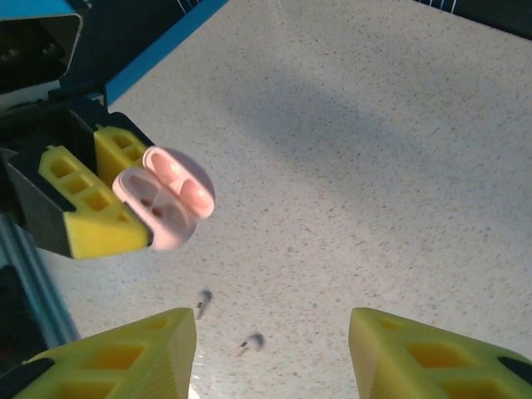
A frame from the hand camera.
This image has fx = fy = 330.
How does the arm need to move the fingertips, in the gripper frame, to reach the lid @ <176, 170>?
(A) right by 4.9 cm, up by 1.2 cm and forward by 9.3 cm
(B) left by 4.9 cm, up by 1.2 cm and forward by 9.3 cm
B
